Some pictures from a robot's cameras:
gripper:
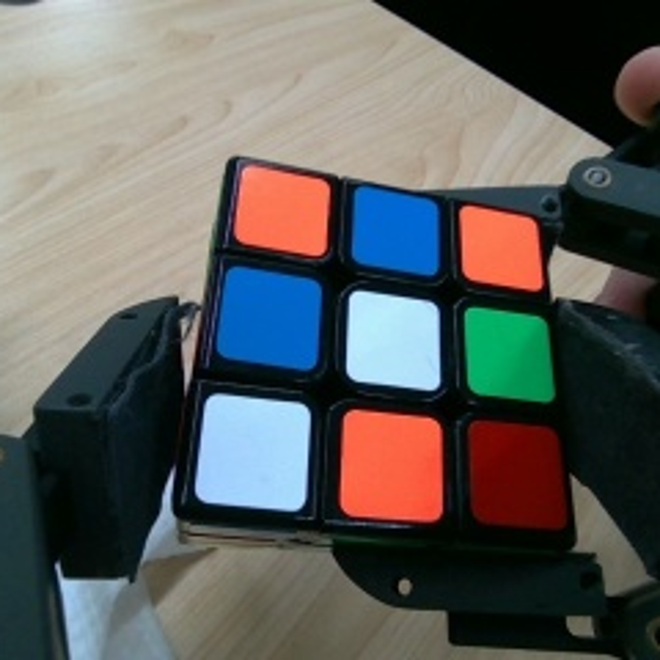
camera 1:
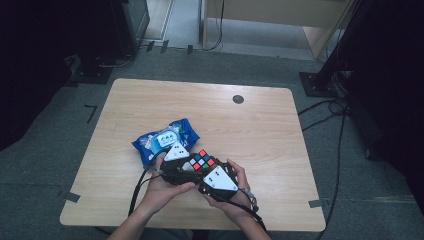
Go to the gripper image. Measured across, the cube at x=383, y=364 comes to 5.3 centimetres.
